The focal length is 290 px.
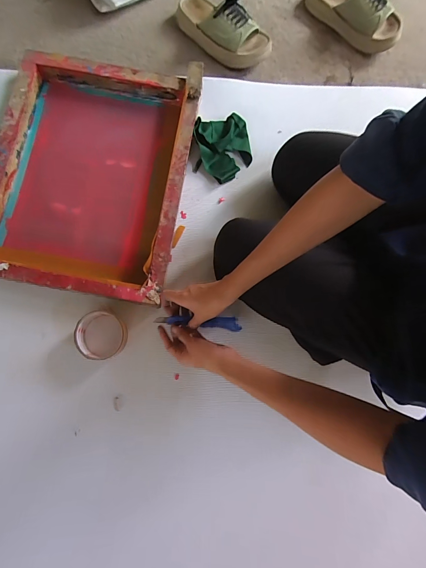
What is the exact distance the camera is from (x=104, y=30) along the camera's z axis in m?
0.659

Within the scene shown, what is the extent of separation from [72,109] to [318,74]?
23.16 inches

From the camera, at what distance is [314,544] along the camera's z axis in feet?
3.092

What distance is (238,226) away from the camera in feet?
1.630

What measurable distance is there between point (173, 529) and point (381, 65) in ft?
4.602

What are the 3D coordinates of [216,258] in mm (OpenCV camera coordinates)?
(0, -40, 478)

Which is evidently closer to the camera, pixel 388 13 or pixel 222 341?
pixel 222 341

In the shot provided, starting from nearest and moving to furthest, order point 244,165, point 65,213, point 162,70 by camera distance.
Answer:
point 65,213 → point 244,165 → point 162,70

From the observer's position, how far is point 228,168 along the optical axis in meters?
0.594

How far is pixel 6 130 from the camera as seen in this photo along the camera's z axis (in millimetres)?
504

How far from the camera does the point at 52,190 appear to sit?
1.780 feet

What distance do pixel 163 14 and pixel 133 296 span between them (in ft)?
2.467

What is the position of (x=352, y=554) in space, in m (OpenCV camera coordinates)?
(0.410, 0.824, 0.906)

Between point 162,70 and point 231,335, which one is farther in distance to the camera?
point 162,70

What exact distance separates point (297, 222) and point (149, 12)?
0.743m

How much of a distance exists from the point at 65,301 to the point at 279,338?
0.400 metres

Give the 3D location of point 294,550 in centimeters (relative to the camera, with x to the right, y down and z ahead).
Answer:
(25.0, 85.6, 93.3)

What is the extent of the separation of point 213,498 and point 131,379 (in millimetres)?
748

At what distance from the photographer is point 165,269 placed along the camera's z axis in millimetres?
505

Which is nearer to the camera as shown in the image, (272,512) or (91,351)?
(91,351)

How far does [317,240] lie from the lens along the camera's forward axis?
37.2 cm

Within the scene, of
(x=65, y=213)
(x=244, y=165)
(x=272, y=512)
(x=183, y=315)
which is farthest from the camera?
(x=272, y=512)

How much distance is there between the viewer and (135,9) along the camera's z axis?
2.276 ft
